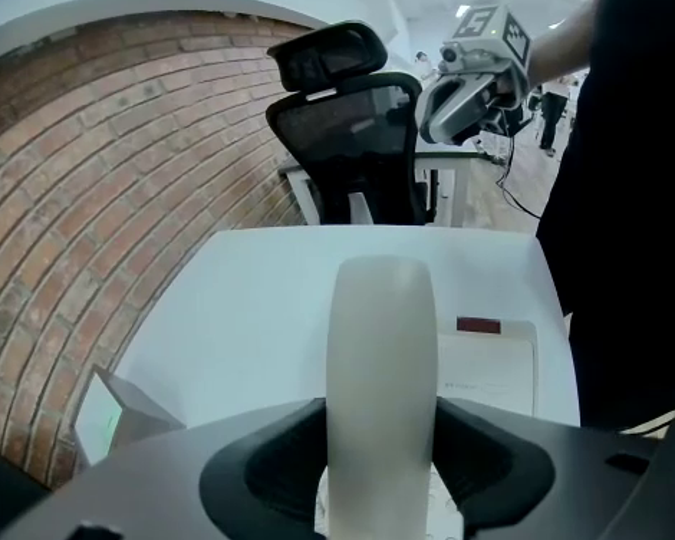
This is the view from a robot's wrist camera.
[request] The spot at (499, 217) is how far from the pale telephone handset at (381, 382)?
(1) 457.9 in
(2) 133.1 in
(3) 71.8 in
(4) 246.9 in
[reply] 3
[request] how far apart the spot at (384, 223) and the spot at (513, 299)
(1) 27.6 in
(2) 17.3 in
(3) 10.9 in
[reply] 1
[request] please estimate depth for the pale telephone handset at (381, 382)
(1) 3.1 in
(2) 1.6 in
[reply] 1
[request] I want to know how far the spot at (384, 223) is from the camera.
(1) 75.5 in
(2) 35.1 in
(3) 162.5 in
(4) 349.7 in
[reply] 2
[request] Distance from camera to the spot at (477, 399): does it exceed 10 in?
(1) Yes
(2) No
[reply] 2
